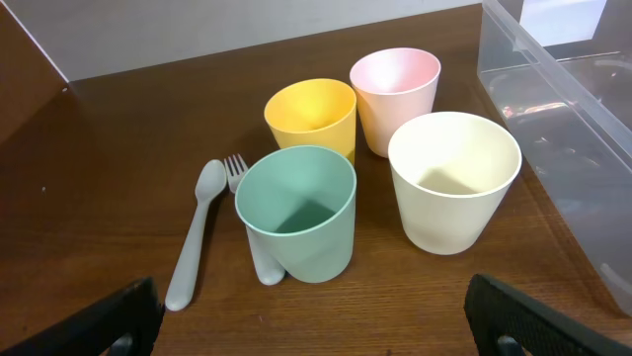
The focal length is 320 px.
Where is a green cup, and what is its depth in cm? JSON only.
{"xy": [294, 197], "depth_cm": 25.4}
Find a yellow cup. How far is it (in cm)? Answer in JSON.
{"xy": [310, 109], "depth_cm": 30.0}
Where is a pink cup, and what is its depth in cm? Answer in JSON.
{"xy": [393, 75], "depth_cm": 31.2}
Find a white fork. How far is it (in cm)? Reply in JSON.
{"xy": [271, 271], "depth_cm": 25.3}
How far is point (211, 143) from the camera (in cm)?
39.6
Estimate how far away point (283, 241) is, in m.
0.185
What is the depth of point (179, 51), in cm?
59.5
